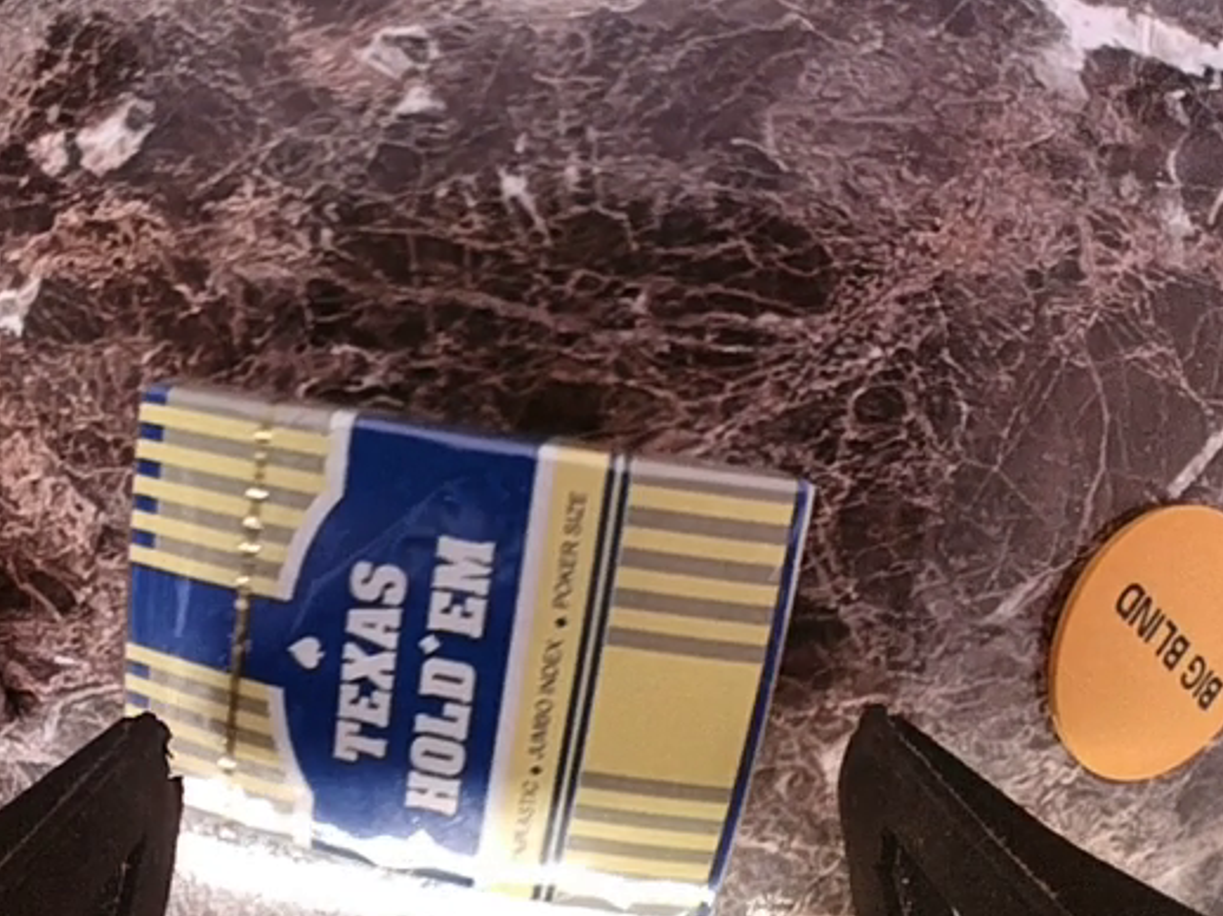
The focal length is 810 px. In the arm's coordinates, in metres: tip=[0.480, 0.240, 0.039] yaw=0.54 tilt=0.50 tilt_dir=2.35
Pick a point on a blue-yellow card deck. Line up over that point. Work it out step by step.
Blue-yellow card deck: pixel (515, 640)
Where the gripper would land: (513, 765)
Offset right in the picture: about 0.000 m
Offset up in the picture: about 0.017 m
Picture right, in the arm's axes = (cos(yaw), sin(yaw)) = (cos(0.54), sin(0.54)) = (0.858, 0.514)
Picture up, in the arm's axes = (-sin(yaw), cos(yaw)) = (-0.514, 0.858)
Move = offset right * picture right + offset up * picture up = 0.000 * (0.858, 0.514) + 0.017 * (-0.514, 0.858) = (-0.009, 0.015) m
Target = tip + move = (0.480, 0.240) + (-0.009, 0.015) = (0.471, 0.255) m
Length of the move = sqrt((-0.009)^2 + 0.015^2) = 0.017 m
Lined up already (within 0.02 m)? 0.017 < 0.02, so yes
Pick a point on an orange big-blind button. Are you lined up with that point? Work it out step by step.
Orange big-blind button: pixel (1155, 657)
Where the gripper would land: (513, 765)
Offset right in the picture: about 0.106 m
Offset up in the picture: about 0.002 m
Picture right, in the arm's axes = (cos(yaw), sin(yaw)) = (cos(0.54), sin(0.54)) = (0.858, 0.514)
Picture up, in the arm's axes = (-sin(yaw), cos(yaw)) = (-0.514, 0.858)
Move = offset right * picture right + offset up * picture up = 0.106 * (0.858, 0.514) + 0.002 * (-0.514, 0.858) = (0.090, 0.056) m
Target = tip + move = (0.480, 0.240) + (0.090, 0.056) = (0.570, 0.296) m
Length of the move = sqrt(0.090^2 + 0.056^2) = 0.106 m
Lined up (within 0.02 m)? 0.106 >= 0.02, so no
